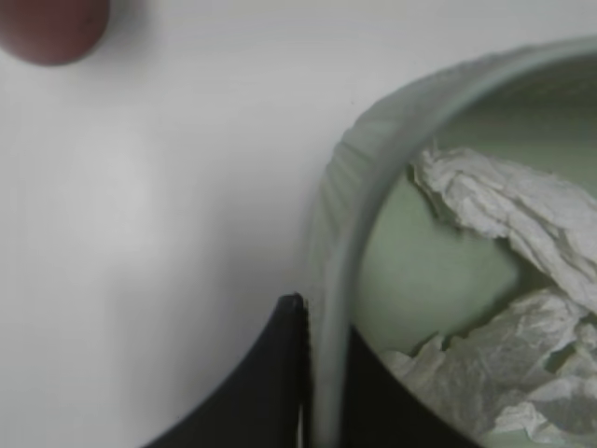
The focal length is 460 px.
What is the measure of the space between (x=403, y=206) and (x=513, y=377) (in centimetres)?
8.2

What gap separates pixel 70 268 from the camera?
20.9cm

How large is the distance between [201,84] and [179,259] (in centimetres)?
8.4

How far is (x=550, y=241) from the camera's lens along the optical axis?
0.191m

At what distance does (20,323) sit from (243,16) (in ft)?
0.573

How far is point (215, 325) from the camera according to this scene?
226mm

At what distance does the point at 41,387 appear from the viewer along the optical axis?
0.208m

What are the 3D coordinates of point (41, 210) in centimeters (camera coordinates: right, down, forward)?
(-11.4, 0.1, 20.5)

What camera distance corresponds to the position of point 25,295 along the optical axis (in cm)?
20.5

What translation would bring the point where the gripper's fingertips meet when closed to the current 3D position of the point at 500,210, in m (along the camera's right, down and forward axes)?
(0.080, -0.035, 0.069)

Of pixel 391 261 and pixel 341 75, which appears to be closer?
pixel 391 261

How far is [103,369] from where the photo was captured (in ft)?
0.701

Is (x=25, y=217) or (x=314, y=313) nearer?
(x=314, y=313)

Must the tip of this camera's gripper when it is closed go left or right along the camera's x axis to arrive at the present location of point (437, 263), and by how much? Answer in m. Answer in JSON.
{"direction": "right", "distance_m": 0.058}

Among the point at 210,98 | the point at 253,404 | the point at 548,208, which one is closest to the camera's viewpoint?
the point at 253,404

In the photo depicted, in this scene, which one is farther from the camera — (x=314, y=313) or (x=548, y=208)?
(x=548, y=208)

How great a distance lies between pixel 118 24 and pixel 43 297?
0.418 ft

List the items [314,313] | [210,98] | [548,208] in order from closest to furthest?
[314,313]
[548,208]
[210,98]

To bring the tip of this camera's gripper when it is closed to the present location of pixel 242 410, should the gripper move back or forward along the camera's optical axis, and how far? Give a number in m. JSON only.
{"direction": "back", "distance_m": 0.050}

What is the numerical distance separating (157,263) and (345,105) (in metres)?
0.122

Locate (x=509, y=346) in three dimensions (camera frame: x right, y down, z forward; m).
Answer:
(0.087, 0.057, 0.191)

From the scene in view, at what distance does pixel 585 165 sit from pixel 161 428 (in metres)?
0.225

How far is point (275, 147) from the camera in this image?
0.756 feet

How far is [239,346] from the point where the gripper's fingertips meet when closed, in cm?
12.0

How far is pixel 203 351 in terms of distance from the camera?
22.5 cm

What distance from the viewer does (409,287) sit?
0.199 metres

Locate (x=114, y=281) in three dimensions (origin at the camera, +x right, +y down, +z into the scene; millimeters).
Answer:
(-85, 34, 213)
